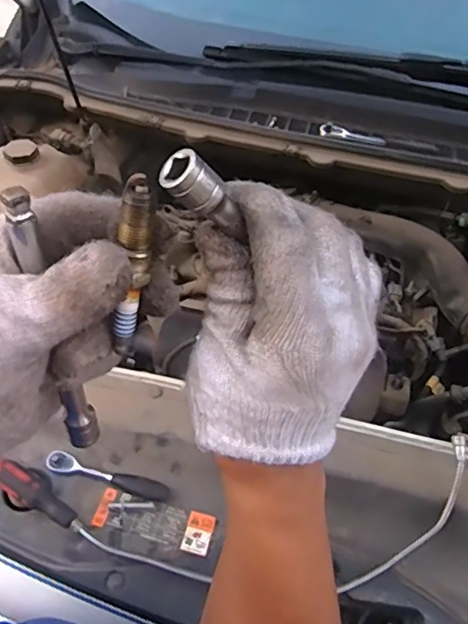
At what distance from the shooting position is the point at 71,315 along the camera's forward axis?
222 mm

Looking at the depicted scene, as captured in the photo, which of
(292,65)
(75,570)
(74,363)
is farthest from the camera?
(292,65)

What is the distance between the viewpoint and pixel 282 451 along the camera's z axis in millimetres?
243

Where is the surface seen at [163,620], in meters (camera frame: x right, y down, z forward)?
(-0.070, 0.307, 0.553)

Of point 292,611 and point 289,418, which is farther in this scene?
point 292,611

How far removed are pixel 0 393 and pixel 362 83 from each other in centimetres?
95.3

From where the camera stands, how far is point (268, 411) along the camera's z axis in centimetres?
23.0

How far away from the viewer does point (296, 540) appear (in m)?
0.268

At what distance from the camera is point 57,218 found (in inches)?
9.20

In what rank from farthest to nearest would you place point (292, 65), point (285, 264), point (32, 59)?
1. point (32, 59)
2. point (292, 65)
3. point (285, 264)

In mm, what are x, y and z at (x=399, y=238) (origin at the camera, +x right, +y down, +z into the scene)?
(295, -131, 995)

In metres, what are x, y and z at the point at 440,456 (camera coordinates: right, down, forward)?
(0.227, 0.158, 0.611)

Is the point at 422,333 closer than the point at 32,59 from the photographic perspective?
Yes

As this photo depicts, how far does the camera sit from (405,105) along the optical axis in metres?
0.992

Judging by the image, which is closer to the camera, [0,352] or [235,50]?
[0,352]

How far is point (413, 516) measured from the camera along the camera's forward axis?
591 millimetres

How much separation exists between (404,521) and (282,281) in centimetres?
47.1

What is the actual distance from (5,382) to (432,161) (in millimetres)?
848

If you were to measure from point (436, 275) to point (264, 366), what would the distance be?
2.652 feet

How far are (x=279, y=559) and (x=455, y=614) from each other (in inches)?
15.42

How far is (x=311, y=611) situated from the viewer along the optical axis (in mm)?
282

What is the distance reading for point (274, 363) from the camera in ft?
0.732

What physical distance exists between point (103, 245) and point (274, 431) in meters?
0.105
